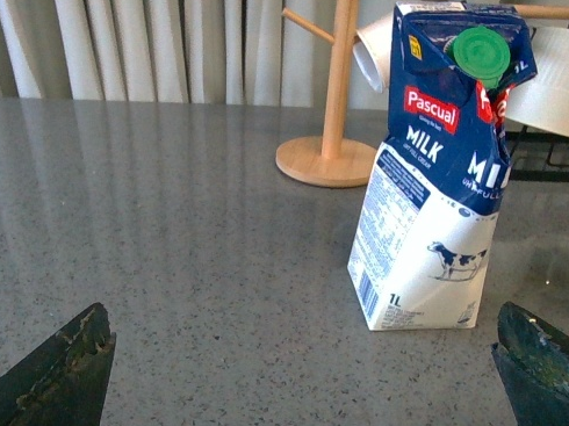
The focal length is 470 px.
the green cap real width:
29 millimeters
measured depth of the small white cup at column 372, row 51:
452 millimeters
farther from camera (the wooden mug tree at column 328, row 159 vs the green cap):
the wooden mug tree
